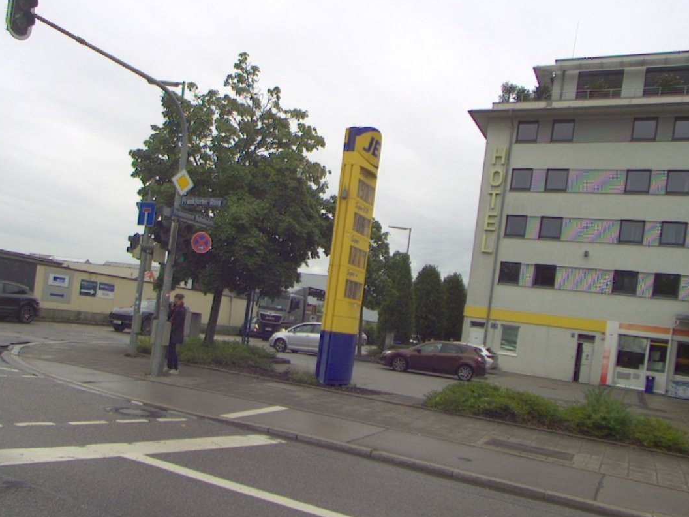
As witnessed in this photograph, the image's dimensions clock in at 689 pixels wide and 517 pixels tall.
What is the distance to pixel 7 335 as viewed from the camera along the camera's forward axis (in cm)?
1884

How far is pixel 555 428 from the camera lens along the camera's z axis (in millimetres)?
12362

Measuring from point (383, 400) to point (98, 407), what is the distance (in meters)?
6.37

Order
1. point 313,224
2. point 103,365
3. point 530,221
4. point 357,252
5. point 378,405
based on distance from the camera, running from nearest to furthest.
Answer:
point 378,405
point 103,365
point 357,252
point 313,224
point 530,221

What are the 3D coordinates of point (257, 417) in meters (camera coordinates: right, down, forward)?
(-1.35, 2.35, 9.70)

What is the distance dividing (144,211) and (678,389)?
29844 millimetres

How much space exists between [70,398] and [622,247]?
112 feet

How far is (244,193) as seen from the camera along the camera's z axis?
1670 centimetres

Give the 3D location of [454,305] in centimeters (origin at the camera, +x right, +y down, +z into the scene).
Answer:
(778, 334, 4721)

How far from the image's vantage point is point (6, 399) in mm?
8323

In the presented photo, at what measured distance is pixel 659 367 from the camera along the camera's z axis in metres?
36.4

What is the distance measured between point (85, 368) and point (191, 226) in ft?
15.4

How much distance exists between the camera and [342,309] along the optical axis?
14.8 m

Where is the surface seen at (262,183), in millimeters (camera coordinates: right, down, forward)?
(-2226, -1917, 17390)

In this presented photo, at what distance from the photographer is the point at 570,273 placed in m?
38.2

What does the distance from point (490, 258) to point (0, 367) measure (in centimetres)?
3244

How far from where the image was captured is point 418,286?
1660 inches

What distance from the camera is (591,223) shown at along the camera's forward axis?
125 ft

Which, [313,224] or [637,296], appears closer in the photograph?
[313,224]

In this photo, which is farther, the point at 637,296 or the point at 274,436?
the point at 637,296

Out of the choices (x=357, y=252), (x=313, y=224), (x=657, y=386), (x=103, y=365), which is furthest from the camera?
(x=657, y=386)

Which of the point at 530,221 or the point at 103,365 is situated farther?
the point at 530,221

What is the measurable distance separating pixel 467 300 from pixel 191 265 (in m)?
26.0
